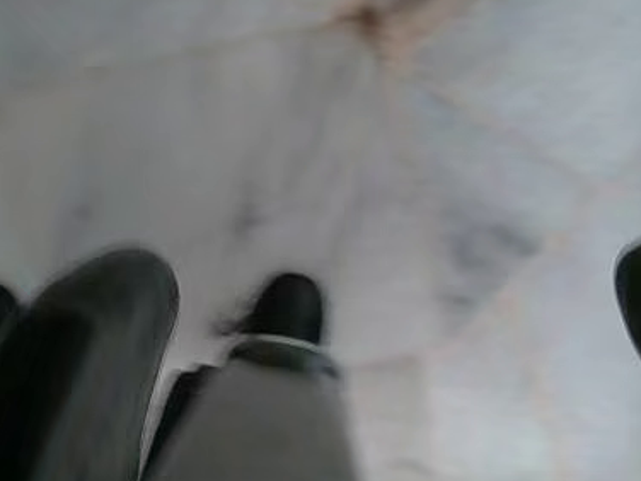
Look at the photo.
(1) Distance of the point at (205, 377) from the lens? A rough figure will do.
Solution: 209 millimetres
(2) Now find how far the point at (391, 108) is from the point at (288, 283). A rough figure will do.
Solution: 181 millimetres
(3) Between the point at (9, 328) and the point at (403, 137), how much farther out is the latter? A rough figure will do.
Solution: 548 millimetres
